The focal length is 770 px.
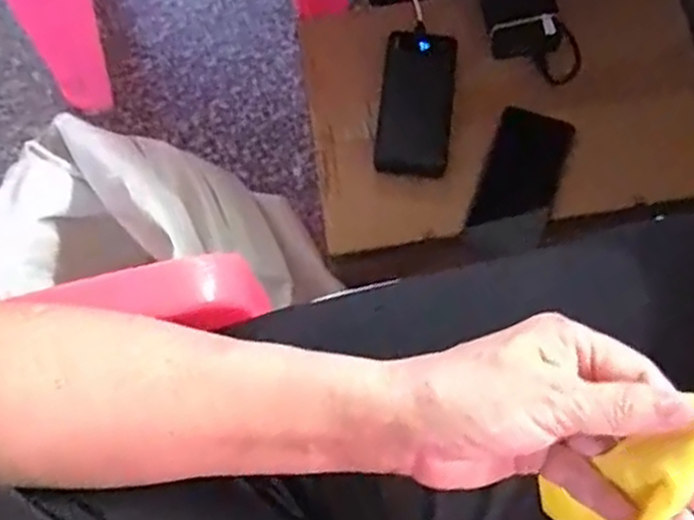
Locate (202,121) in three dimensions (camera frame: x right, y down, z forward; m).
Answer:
(-0.188, -0.182, 1.024)

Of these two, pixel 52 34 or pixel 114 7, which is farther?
pixel 114 7

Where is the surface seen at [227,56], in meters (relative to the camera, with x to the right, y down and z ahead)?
(-0.161, -0.274, 1.049)

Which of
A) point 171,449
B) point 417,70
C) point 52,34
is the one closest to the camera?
point 171,449

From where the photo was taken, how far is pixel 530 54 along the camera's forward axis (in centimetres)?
82.3

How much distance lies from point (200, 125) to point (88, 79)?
0.475 feet

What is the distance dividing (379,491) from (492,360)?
4.91 inches

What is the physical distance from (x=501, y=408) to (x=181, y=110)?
0.814 meters

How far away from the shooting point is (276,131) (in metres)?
1.003

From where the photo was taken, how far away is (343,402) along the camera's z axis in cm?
32.2

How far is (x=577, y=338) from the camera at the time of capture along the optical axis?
32.9 centimetres

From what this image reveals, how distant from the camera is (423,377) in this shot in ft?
1.054

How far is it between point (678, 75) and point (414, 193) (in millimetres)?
304

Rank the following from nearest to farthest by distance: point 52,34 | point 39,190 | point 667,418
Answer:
point 667,418
point 39,190
point 52,34

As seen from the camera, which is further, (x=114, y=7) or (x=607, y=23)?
(x=114, y=7)

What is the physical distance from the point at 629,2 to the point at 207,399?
2.230 ft

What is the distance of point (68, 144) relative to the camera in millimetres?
734

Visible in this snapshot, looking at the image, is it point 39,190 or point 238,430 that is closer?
point 238,430

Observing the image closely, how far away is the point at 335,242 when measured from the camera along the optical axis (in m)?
0.768

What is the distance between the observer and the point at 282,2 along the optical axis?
1070 mm

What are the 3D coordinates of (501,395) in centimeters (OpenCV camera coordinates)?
(6.3, 5.5, 31.2)

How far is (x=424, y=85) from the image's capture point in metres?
0.801

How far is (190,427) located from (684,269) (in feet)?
1.833
